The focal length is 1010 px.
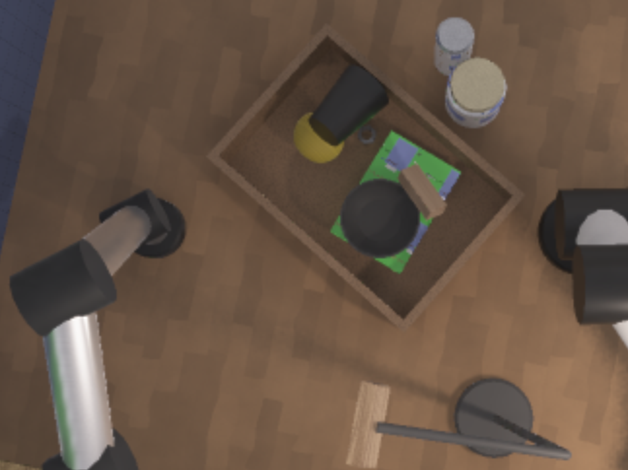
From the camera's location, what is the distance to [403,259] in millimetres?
1469

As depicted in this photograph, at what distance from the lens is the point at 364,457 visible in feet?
3.52

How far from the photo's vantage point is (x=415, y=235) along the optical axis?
4.706 ft

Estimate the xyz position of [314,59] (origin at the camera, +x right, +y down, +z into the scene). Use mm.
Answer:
(0, -261, 1493)

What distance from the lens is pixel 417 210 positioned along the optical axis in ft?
4.72

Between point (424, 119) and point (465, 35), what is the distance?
133 millimetres

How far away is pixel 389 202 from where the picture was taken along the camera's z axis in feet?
4.83

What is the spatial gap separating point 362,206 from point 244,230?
185mm

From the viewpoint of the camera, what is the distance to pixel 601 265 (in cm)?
113.6

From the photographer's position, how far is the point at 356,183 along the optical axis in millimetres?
1506

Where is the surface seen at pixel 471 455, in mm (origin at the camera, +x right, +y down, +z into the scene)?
(230, 323, 1460)

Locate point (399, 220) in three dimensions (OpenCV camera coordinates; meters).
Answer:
(0.126, -0.021, 1.470)

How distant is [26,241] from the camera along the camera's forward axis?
1552 millimetres

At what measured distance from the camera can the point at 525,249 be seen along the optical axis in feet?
4.84
